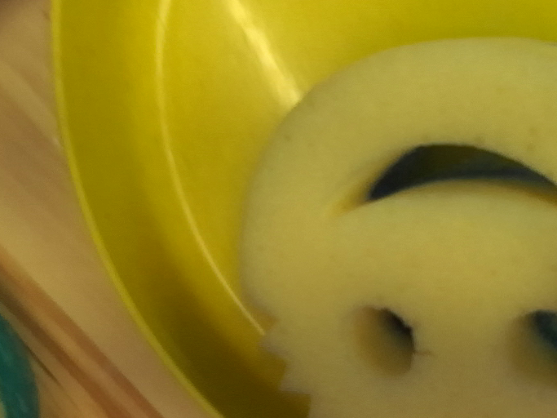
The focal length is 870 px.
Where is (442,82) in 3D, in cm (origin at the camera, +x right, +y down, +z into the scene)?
(2.9, -2.2, 15.3)

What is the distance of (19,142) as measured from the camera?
9.94 inches

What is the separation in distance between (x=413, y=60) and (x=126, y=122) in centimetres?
9.9

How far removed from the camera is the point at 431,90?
6.06 inches

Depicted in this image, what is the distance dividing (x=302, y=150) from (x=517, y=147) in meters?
0.040

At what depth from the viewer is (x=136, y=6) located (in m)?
0.225

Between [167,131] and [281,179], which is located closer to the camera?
[281,179]

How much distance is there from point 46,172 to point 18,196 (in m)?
0.012

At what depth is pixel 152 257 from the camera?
235mm

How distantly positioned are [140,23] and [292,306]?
0.294ft

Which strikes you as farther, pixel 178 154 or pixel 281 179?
pixel 178 154

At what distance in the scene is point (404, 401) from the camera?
176 mm

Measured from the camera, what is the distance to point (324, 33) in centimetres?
22.0

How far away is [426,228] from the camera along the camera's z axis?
6.35 inches

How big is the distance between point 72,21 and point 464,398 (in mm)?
126

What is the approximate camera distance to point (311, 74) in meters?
0.223

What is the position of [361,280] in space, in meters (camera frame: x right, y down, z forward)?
(0.016, 0.014, 0.170)

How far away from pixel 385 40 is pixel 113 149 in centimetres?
7.4

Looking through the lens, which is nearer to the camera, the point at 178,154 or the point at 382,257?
the point at 382,257

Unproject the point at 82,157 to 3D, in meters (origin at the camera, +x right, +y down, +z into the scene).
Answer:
(-0.048, -0.012, 0.222)

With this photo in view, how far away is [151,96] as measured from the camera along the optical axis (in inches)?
9.17
